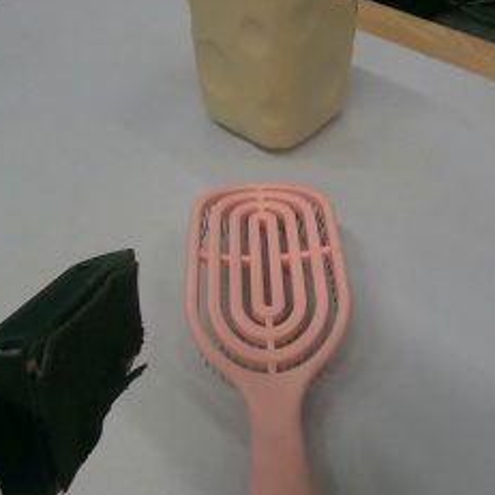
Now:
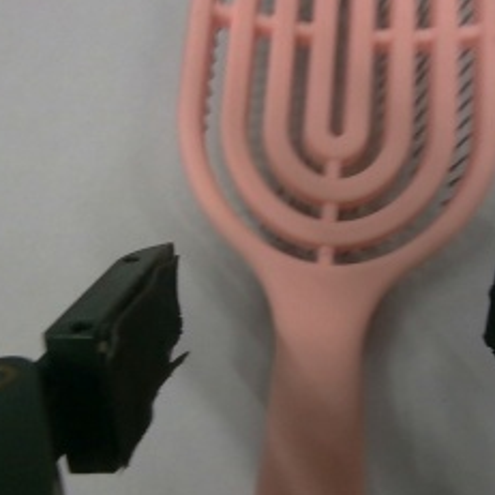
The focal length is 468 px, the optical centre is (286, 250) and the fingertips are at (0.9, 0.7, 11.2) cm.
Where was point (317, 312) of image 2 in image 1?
[271, 403]
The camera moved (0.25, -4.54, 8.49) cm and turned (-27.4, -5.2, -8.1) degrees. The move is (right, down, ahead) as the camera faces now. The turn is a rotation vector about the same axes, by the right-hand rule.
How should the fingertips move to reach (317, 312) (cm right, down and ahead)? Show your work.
In image 1: (271, 403)
Lens distortion: small
Without the rotation = (271, 403) rotated by (27.4, 5.2, 8.1) degrees = (309, 173)
Disparity in y = 173 − 312 = -139 px
Pixels from centre = 173 − 250 = -77 px
Depth = (focal length × move down − pixels from centre × move ahead) / disparity = (468 × (-4.54) − (-77) × 8.49) / (-139) = (-2124.72 − (-653.73)) / (-139) = -1470.99 / (-139) = 10.6 cm
Right of the camera = (x − centre x) × depth / focal length = (317 − 286) × 10.6 / 468 = 0.7 cm
Down from the camera = (y − centre y) × depth / focal length = (312 − 250) × 10.6 / 468 = 1.4 cm
From the fingertips = (right, down, depth) − fingertips = (0.7, 1.4, 10.6) − (0.9, 0.7, 11.2) = (-0.2, 0.7, -0.6) cm
Is that point where the fingertips would close? yes
